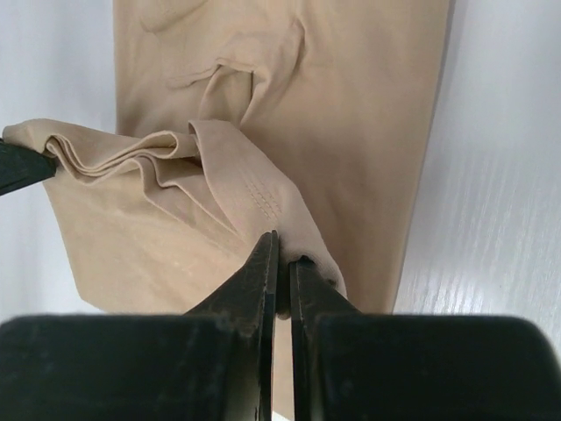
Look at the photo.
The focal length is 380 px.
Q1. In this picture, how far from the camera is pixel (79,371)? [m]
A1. 0.032 meters

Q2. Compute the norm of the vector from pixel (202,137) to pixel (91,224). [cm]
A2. 12.6 centimeters

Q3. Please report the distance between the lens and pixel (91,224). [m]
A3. 0.258 meters

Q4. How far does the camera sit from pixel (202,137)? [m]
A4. 0.181 meters

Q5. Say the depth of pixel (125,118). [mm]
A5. 293 millimeters

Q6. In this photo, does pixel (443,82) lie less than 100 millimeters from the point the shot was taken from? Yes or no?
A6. no

